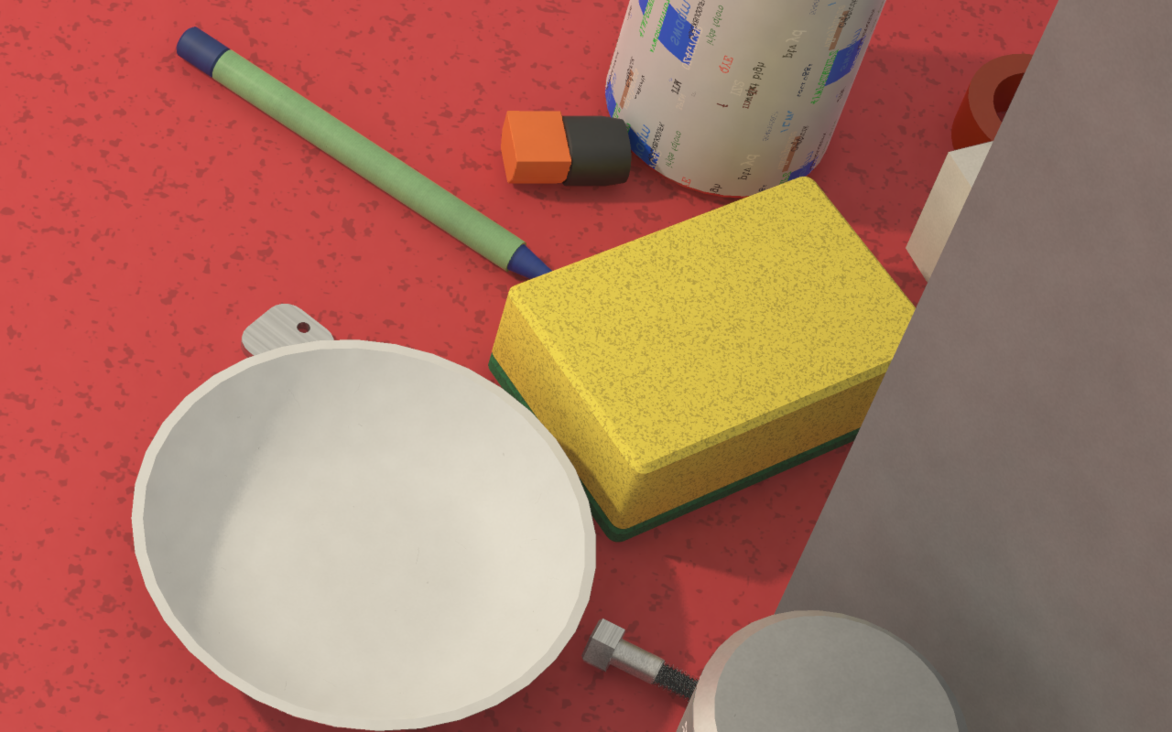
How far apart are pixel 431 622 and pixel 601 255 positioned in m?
0.122

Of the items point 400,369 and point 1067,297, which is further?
point 400,369

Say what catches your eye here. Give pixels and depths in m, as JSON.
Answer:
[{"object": "bolt", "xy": [634, 660], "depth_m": 0.817}, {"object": "bowl", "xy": [363, 534], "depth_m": 0.830}]

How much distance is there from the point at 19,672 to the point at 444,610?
0.116 meters

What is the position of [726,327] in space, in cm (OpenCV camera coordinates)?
(4.0, -1.1, 85.7)

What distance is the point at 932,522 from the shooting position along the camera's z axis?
0.717 m

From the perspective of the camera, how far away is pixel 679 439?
83.0 cm

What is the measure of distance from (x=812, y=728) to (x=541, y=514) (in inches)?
6.64

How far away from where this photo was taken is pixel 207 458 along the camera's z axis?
0.823 metres

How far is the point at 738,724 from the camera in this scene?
2.222 feet

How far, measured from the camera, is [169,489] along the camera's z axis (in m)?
0.809

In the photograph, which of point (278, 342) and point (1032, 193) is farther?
point (278, 342)

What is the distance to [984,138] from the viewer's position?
95.2 cm

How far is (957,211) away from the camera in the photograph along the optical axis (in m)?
0.908

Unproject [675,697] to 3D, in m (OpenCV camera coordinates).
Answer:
(0.025, 0.092, 0.823)

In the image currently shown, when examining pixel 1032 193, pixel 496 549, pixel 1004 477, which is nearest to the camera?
pixel 1032 193

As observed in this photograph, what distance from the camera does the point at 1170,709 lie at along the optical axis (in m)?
0.671

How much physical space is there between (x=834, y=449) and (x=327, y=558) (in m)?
0.161
